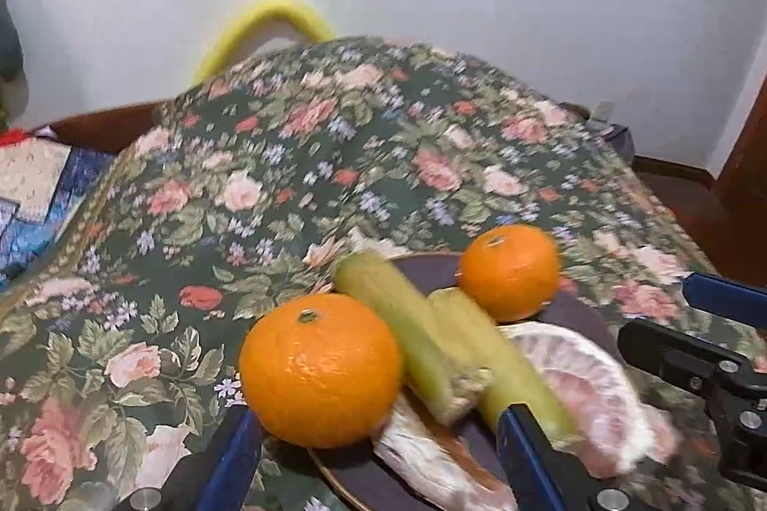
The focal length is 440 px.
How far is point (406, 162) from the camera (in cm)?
38.2
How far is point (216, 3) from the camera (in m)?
1.02
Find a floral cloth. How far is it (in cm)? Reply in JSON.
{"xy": [71, 392], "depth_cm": 18.1}
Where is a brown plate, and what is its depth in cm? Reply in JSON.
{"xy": [358, 476], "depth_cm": 17.9}
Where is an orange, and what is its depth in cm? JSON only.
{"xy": [318, 366], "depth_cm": 15.6}
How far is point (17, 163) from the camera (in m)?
0.58
